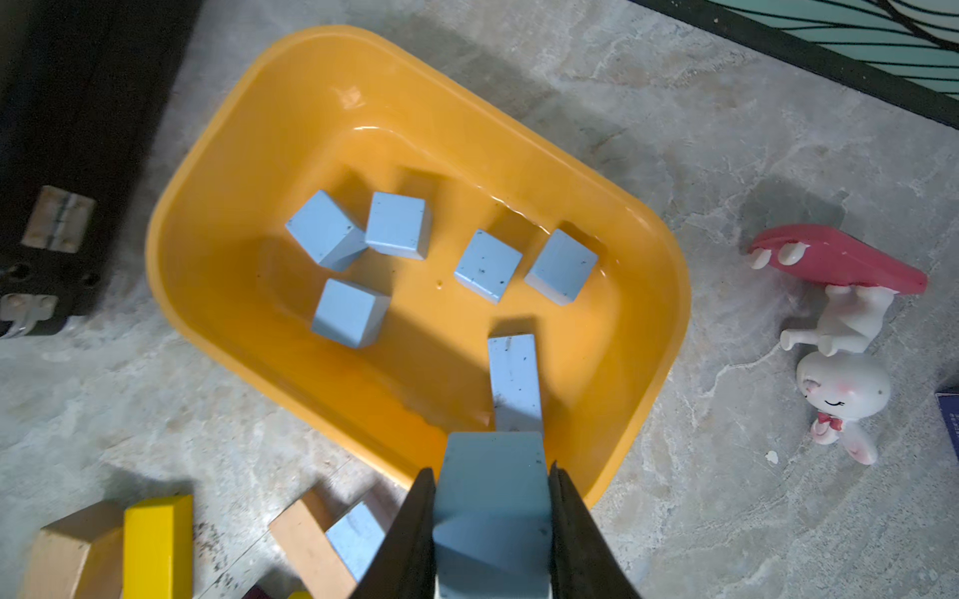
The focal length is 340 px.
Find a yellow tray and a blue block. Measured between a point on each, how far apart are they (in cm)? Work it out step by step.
Yellow tray: at (341, 117), depth ≈ 21.6 cm
Blue block: at (321, 227), depth ≈ 18.8 cm
Difference in the image plane ≈ 7.2 cm
Depth difference = 21.6 − 18.8 = 2.8 cm
Total distance = √(difference in the image plane² + depth difference²) = √(7.2² + 2.8²) = 7.7 cm
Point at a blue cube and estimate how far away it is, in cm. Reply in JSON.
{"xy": [401, 217], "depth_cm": 18.9}
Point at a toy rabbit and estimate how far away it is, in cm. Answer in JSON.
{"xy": [844, 383], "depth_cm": 18.7}
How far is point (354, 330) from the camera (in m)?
0.185
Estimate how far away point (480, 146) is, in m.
0.192
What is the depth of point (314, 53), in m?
0.178
